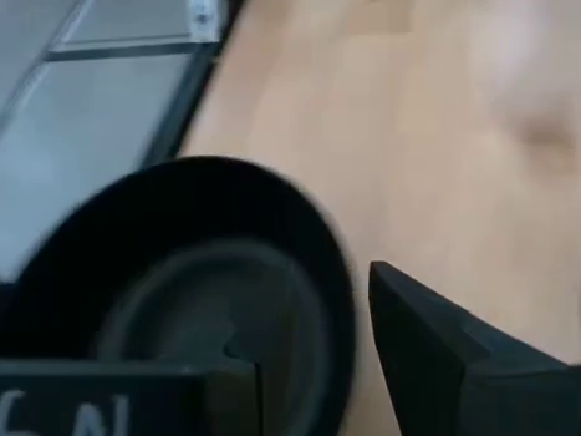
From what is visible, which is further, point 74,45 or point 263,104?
point 74,45

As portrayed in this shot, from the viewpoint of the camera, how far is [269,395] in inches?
2.54

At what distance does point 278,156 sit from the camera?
257 millimetres

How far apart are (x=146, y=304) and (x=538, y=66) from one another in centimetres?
26.5

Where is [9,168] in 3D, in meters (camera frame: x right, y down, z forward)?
(-1.123, -0.197, 1.606)

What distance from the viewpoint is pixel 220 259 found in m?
0.224

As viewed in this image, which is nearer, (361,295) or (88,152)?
(361,295)

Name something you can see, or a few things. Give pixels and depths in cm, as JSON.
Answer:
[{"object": "black bowl", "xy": [187, 292], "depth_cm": 22.4}]

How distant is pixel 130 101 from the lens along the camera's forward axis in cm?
160.6

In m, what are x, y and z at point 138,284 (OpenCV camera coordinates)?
(-0.083, 0.037, 0.222)

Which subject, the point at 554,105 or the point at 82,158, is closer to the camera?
the point at 554,105

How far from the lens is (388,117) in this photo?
246 mm

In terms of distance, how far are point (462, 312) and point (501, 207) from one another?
148 mm

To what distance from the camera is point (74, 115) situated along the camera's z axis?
5.448 ft

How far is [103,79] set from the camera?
5.675 feet

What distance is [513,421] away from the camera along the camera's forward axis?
48 millimetres

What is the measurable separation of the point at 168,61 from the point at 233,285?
166.4 cm

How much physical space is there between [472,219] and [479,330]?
0.148 m
